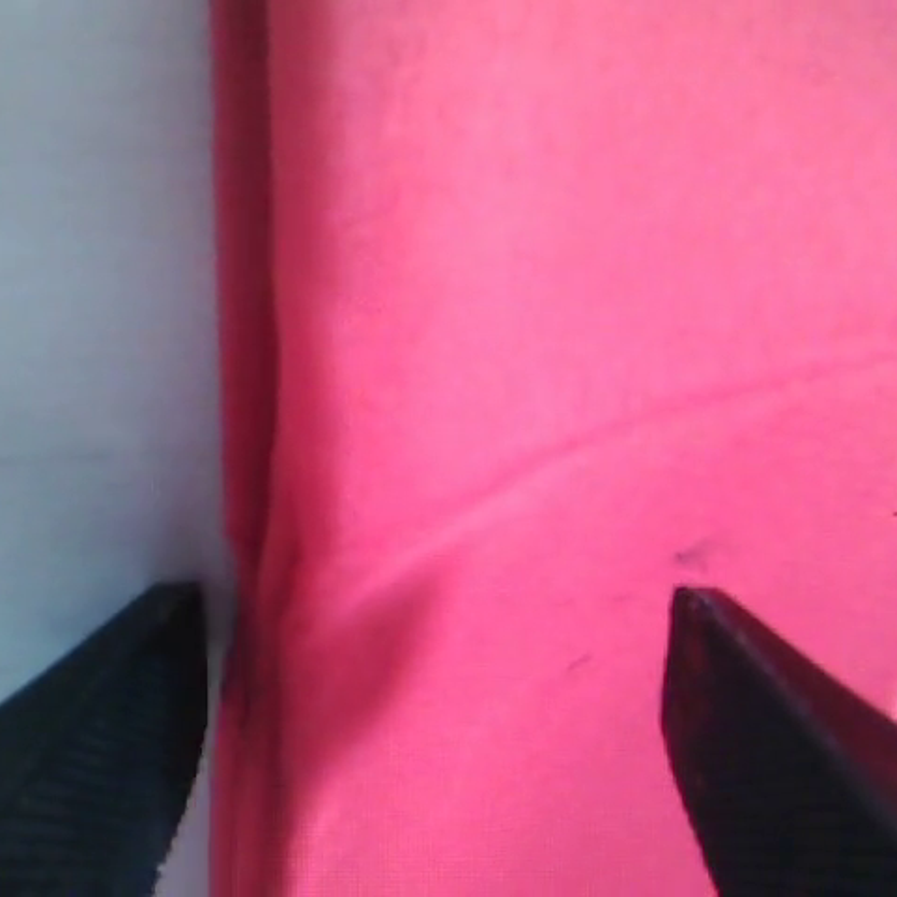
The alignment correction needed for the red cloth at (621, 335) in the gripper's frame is 2.9 cm right and 3.1 cm up.
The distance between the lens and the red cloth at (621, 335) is 14.7 cm.
